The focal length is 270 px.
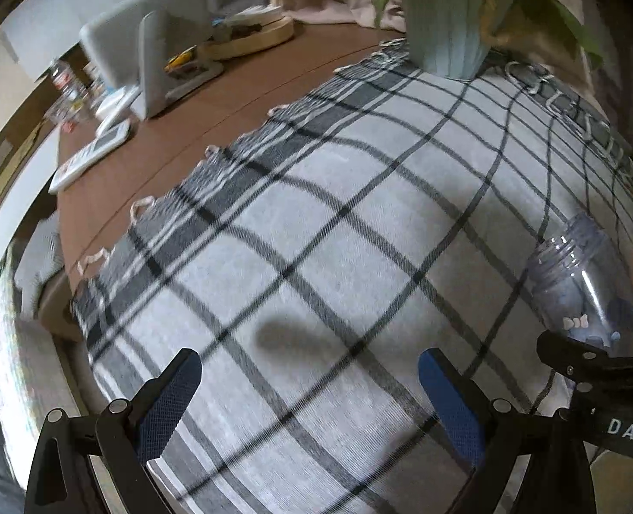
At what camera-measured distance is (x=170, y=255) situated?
0.556 feet

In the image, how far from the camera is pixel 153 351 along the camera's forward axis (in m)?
0.142

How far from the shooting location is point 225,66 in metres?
0.315

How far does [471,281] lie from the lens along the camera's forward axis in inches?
5.62

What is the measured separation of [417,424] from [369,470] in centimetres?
3.6

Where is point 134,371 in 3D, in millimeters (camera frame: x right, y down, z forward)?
(-124, 76, 136)

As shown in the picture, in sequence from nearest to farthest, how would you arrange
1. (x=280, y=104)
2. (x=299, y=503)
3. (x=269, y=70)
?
(x=299, y=503) < (x=280, y=104) < (x=269, y=70)

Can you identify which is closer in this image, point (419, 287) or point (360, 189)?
point (419, 287)

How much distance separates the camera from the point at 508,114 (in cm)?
21.4

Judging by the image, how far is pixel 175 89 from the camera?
270 mm

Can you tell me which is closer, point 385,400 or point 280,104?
point 385,400

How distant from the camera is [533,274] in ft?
0.457

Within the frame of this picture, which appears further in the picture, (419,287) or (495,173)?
(495,173)

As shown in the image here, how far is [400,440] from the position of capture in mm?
110

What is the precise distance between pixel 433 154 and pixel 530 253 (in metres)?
0.106

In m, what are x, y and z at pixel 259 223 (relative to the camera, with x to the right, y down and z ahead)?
(-0.038, -0.023, 0.172)

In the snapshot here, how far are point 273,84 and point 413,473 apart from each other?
0.375 metres

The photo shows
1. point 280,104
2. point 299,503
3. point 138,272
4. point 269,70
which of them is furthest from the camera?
point 269,70

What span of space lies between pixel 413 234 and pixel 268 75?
27.8 cm

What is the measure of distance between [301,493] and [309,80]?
0.370 m

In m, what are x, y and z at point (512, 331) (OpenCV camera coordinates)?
(0.123, 0.044, 0.127)

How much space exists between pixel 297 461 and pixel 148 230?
0.196 metres

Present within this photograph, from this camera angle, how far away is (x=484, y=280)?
142mm
